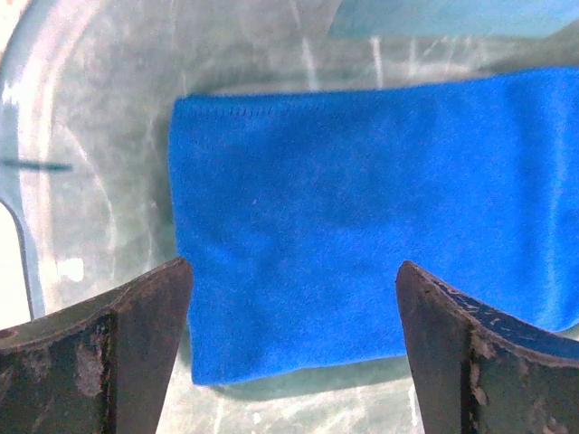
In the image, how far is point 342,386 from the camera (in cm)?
24.1

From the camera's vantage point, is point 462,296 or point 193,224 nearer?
point 462,296

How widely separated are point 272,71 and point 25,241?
0.502ft

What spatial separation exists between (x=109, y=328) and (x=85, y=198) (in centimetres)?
13.4

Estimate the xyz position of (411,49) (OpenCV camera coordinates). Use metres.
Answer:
(0.070, -0.096, 0.220)

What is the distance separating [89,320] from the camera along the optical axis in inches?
3.43

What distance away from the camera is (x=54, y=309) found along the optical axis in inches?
8.17

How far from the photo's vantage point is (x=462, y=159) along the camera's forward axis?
222 millimetres

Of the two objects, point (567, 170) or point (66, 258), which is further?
point (567, 170)

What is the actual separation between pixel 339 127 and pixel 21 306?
0.189 metres

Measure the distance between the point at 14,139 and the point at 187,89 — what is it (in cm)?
8.6

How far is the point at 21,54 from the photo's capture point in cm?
18.9

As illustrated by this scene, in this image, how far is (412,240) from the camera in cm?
22.3

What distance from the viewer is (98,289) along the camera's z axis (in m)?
0.210

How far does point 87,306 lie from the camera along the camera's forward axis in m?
0.099

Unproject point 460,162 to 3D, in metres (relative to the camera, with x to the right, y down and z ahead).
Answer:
(0.099, -0.032, 0.222)

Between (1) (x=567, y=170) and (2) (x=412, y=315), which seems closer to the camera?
(2) (x=412, y=315)

